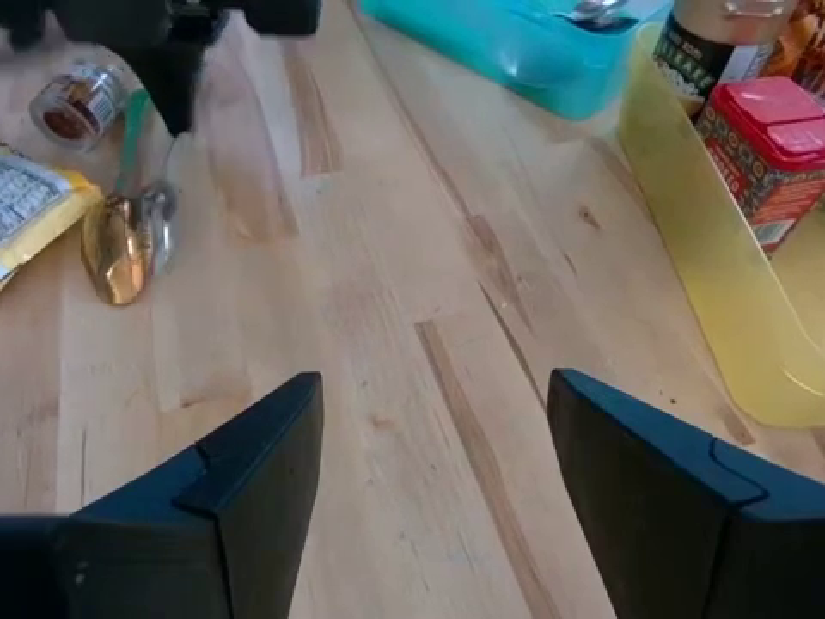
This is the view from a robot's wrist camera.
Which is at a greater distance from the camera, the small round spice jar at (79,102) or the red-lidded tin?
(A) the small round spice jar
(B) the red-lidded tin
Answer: A
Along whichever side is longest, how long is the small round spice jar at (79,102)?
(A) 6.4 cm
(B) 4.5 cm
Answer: A
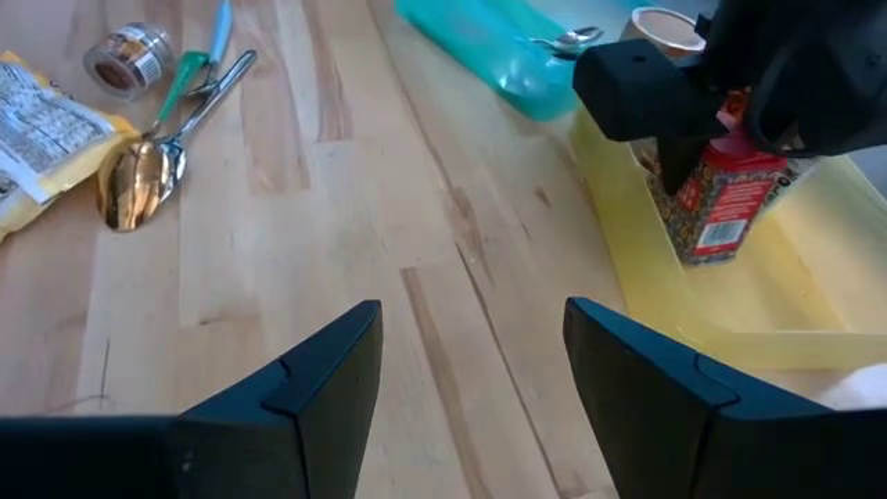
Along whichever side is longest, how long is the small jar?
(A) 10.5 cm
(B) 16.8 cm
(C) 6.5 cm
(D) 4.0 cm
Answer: C
